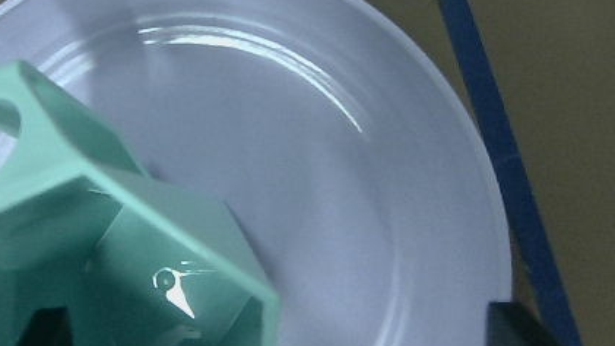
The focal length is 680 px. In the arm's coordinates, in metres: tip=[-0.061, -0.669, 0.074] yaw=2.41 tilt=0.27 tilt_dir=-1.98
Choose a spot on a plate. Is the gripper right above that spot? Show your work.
Plate: pixel (254, 82)
Spot straight below the gripper: (278, 278)
Offset right in the picture ≈ -0.006 m
Offset up in the picture ≈ 0.064 m
Picture right, in the arm's axes = (cos(yaw), sin(yaw)) = (cos(2.41), sin(2.41)) = (-0.744, 0.668)
Picture up, in the arm's axes = (-sin(yaw), cos(yaw)) = (-0.668, -0.744)
Move = offset right × picture right + offset up × picture up = -0.006 × (-0.744, 0.668) + 0.064 × (-0.668, -0.744) = (-0.038, -0.052) m
Goal = tip + move = (-0.061, -0.669) + (-0.038, -0.052) = (-0.099, -0.721) m
Distance to move = √((-0.038)² + (-0.052)²) = 0.064 m
Lined up (within 0.02 m)? 0.064 ≥ 0.02, so no
